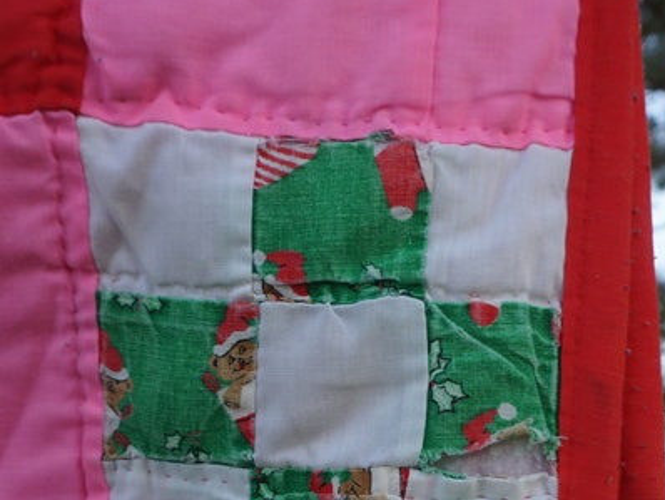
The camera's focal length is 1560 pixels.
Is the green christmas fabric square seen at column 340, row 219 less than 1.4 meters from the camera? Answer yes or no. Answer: Yes.
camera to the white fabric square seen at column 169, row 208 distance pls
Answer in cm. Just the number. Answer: 66
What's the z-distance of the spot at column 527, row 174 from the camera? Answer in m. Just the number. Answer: 0.65
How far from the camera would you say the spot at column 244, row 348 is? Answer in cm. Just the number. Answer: 66
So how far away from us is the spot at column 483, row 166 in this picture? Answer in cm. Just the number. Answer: 65
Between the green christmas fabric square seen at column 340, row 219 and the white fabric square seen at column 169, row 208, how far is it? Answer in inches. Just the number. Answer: 3
